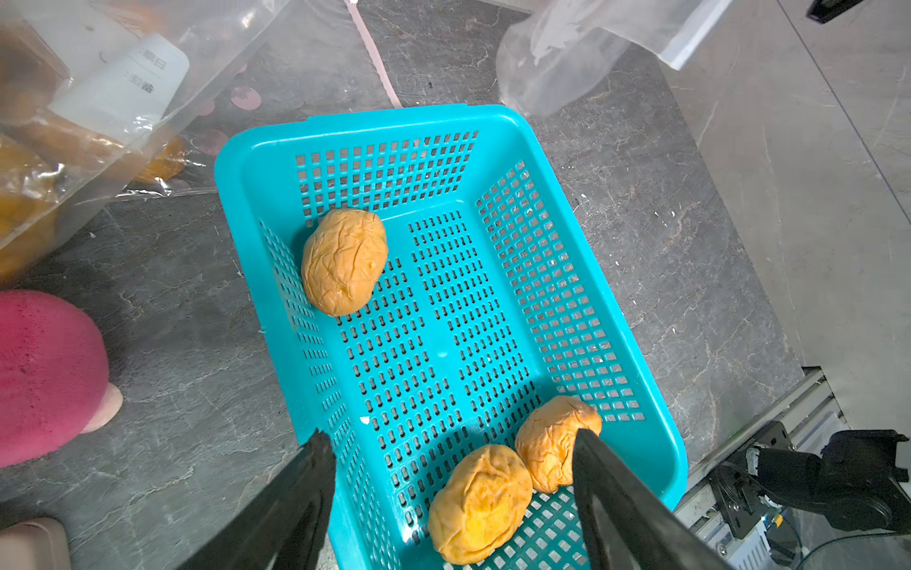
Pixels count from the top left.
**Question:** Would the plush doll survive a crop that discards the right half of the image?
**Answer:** Yes.

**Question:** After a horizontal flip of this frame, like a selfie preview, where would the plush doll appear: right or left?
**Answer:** Right.

